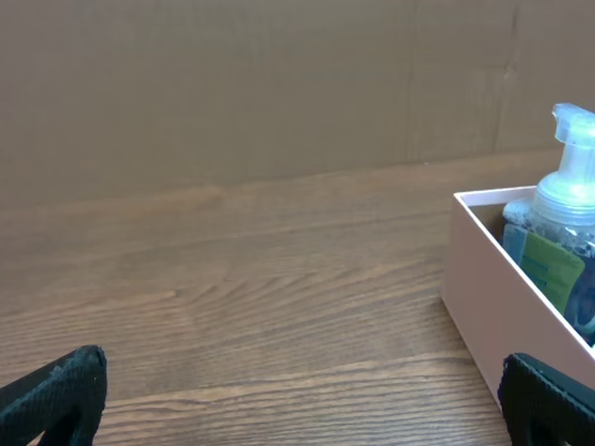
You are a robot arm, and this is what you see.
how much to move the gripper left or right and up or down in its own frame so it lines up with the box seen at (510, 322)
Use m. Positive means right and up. [0.120, -0.083]
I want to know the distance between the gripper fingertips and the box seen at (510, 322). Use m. 0.185
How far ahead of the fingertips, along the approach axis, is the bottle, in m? 0.147
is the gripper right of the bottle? no
